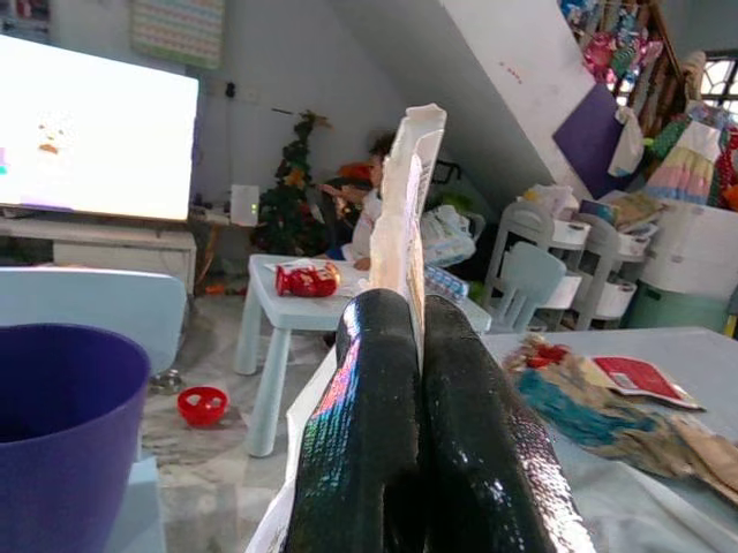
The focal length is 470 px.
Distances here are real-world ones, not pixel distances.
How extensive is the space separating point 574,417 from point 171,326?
0.728 metres

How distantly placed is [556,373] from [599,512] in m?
0.143

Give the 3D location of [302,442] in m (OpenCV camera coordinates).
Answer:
(-0.009, 0.023, 0.064)

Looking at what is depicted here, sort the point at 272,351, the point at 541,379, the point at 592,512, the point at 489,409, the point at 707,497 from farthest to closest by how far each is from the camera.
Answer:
the point at 272,351 → the point at 541,379 → the point at 707,497 → the point at 592,512 → the point at 489,409

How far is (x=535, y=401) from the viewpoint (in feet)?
1.403

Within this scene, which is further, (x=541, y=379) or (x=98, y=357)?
(x=98, y=357)

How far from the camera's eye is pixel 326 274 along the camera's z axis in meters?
1.329

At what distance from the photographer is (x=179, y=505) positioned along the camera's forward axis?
1.116m

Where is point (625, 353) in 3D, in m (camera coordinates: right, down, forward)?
(0.361, 0.114, 0.664)

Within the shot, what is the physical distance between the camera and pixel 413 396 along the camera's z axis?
2.51 inches

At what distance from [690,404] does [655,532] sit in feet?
0.933

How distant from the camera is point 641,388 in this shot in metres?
0.523

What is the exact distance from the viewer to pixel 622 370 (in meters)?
0.556

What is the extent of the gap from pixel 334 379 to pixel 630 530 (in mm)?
322

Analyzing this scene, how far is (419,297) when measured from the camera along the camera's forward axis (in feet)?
0.298

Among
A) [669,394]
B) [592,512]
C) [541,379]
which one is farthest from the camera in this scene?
[669,394]

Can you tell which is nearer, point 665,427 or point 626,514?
point 626,514

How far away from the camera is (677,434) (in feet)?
1.326

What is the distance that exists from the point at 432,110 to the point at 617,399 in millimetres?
379

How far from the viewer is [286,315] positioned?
1200mm

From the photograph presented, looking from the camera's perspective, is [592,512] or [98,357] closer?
[592,512]

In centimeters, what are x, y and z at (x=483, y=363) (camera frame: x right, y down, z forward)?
(1.7, 1.4, 7.1)

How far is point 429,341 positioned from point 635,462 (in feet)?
1.267
